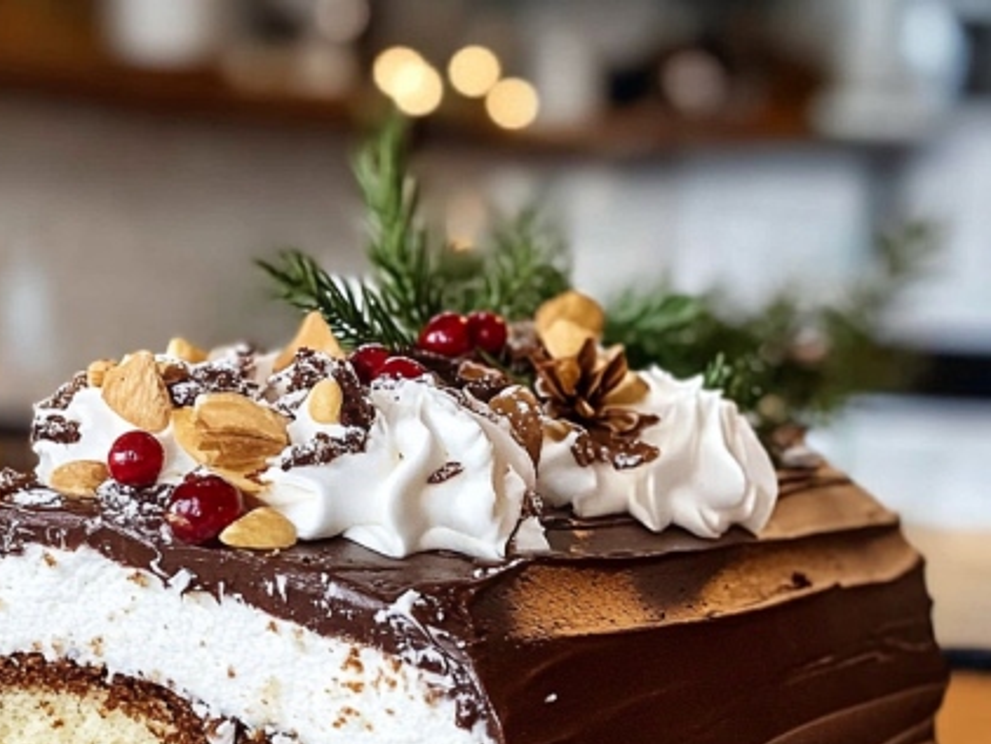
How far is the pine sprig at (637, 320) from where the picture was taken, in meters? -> 0.550
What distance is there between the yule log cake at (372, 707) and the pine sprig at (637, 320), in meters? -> 0.170
